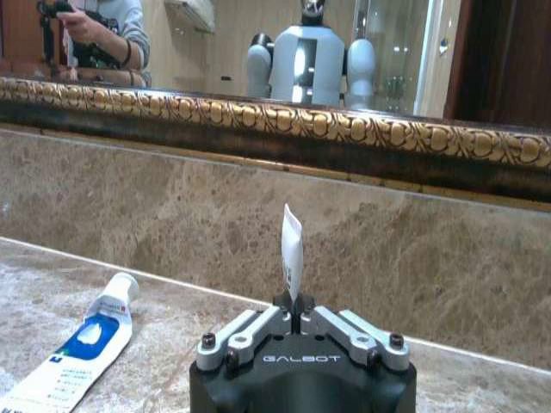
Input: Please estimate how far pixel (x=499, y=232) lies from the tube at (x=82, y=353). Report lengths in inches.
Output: Straight line: 15.7 inches.
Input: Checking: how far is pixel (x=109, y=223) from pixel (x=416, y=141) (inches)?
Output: It comes to 15.2 inches.
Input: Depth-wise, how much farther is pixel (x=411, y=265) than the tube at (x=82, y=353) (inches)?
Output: Looks like 3.0 inches.
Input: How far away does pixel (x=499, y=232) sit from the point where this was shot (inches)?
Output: It's 11.2 inches away.
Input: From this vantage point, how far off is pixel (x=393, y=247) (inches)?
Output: 12.1 inches from the camera.
